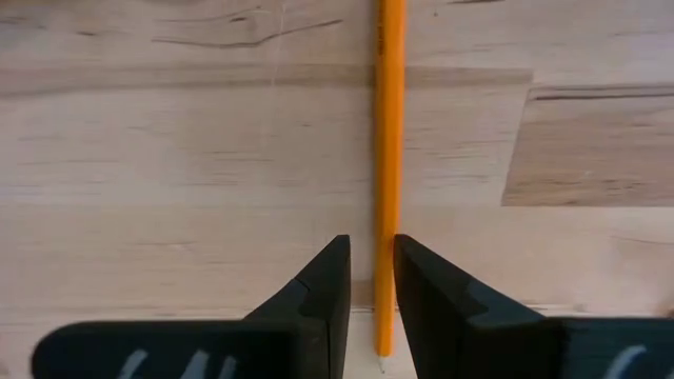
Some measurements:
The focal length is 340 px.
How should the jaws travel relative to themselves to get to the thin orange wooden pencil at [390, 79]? Right by 0.2cm, up by 5.1cm, forward by 0.3cm.
